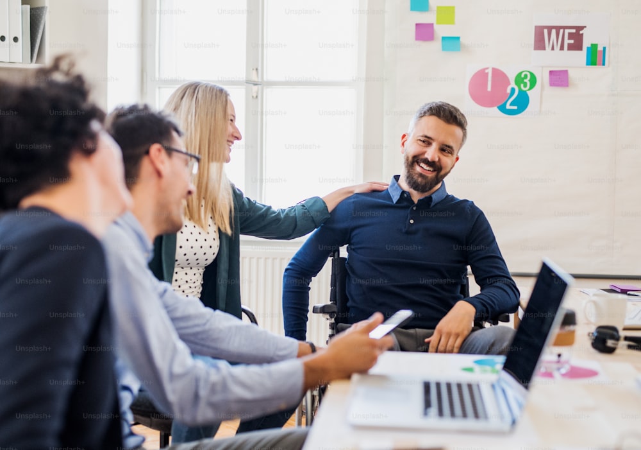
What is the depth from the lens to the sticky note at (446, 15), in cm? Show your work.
Edge pixels: (435, 15), (455, 15)
True size across the line of sight ≈ 10.0 cm
Size in the image = 455 − 435 = 20 px
Focal length ≈ 630 px
Depth = focal length × true size ÷ size in the image = 630 × 10.0 ÷ 20 = 315.0 cm
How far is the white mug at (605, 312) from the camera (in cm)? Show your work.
Edge pixels: (584, 311), (626, 311)
True size across the line of sight ≈ 11.5 cm
Size in the image = 626 − 584 = 42 px
Depth = focal length × true size ÷ size in the image = 630 × 11.5 ÷ 42 = 172.5 cm
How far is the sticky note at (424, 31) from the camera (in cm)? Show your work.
Edge pixels: (414, 32), (434, 32)
True size across the line of sight ≈ 10.0 cm
Size in the image = 434 − 414 = 20 px
Depth = focal length × true size ÷ size in the image = 630 × 10.0 ÷ 20 = 315.0 cm
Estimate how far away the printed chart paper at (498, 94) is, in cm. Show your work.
Edge pixels: (465, 92), (540, 92)
True size across the line of sight ≈ 38.4 cm
Size in the image = 540 − 465 = 75 px
Depth = focal length × true size ÷ size in the image = 630 × 38.4 ÷ 75 = 322.6 cm
